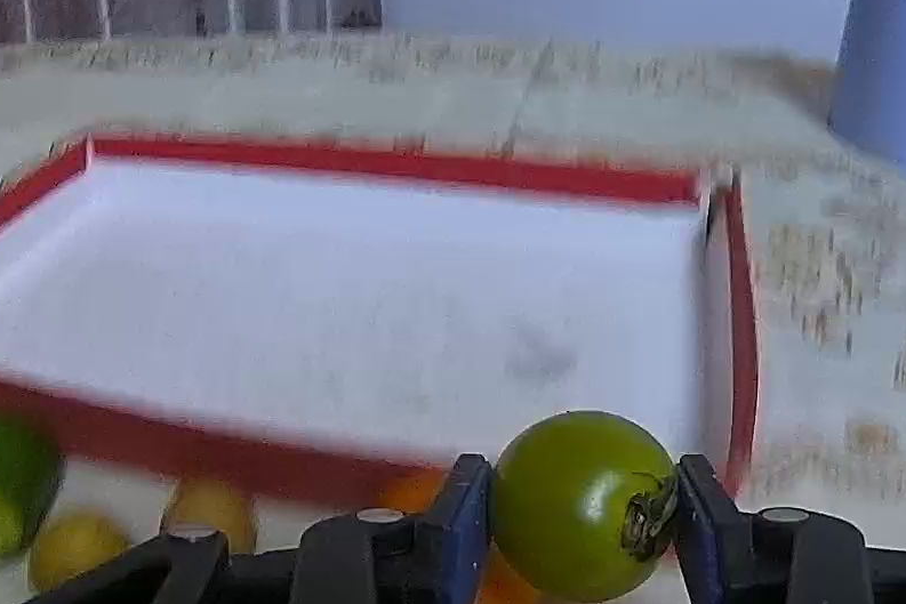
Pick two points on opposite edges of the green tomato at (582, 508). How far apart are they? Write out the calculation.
Actual size ≈ 3.1 cm
Edges: (573, 603), (592, 411)
Apparent size = √((592 − 573)² + (603 − 411)²) = 193 px
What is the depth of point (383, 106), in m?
0.528
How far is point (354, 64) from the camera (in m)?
0.606
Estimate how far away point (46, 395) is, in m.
0.208
